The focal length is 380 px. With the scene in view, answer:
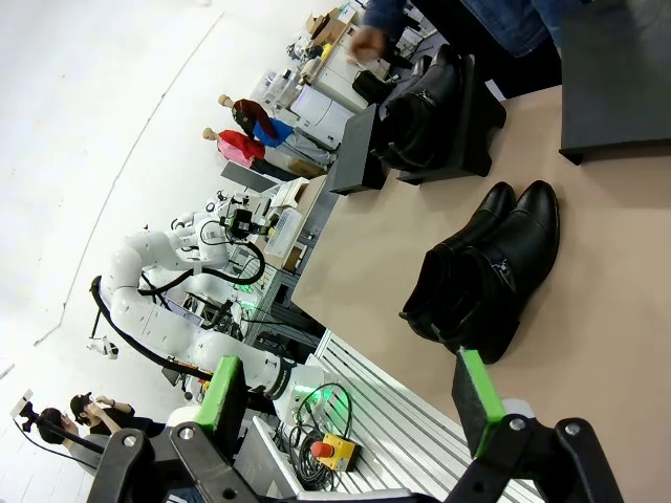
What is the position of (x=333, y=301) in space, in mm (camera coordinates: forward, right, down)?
(963, -6, 108)

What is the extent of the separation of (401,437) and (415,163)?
55.2 centimetres

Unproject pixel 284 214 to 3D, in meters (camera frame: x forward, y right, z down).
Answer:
(2.532, -0.347, -0.301)

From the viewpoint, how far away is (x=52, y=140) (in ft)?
9.619

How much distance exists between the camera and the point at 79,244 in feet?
10.541

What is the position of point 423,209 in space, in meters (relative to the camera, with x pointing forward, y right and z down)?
(0.796, 0.186, -0.107)

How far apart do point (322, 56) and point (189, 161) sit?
5.701 ft

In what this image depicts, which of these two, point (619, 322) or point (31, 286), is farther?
point (31, 286)

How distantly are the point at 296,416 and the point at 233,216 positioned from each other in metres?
0.631

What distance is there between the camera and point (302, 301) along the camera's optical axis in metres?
1.156

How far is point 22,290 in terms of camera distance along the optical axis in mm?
2962

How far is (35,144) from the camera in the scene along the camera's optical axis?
112.07 inches

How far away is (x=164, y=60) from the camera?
3276mm

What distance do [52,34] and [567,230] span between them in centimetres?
464.7

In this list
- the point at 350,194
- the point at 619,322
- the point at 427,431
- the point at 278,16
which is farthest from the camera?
the point at 278,16

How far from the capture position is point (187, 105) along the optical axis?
346.9cm

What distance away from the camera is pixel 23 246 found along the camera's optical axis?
115.60 inches

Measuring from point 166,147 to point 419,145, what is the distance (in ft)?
11.458

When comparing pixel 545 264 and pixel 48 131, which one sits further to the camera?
pixel 48 131

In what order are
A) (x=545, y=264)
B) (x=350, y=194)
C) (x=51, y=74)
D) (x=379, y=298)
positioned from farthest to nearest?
(x=51, y=74) > (x=350, y=194) > (x=379, y=298) > (x=545, y=264)

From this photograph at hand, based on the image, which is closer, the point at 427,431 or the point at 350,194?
the point at 427,431

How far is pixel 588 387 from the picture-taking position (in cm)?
32.9

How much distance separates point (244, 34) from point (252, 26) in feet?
0.419
